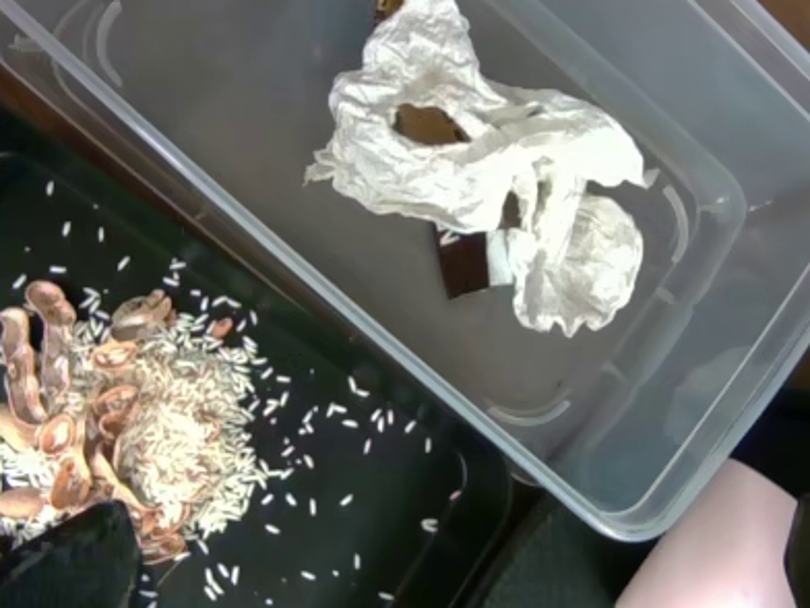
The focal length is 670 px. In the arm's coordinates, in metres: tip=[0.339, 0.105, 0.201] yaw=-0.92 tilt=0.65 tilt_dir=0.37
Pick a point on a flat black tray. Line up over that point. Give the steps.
Flat black tray: pixel (323, 482)
Where the gripper would land: (366, 446)
Gap right in the image: about -0.019 m
Gap up in the image: about -0.016 m
Image right, in the arm's axes = (cos(yaw), sin(yaw)) = (cos(-0.92), sin(-0.92)) = (0.606, -0.796)
Image up, in the arm's axes = (-sin(yaw), cos(yaw)) = (0.796, 0.606)
Move = gap right * image right + gap up * image up = -0.019 * (0.606, -0.796) + (-0.016) * (0.796, 0.606) = (-0.024, 0.005) m
Goal = tip + move = (0.339, 0.105) + (-0.024, 0.005) = (0.315, 0.110) m
Length of the move = sqrt((-0.024)^2 + 0.005^2) = 0.025 m
Lined up to begin with (within 0.02 m)? 0.025 >= 0.02, so no
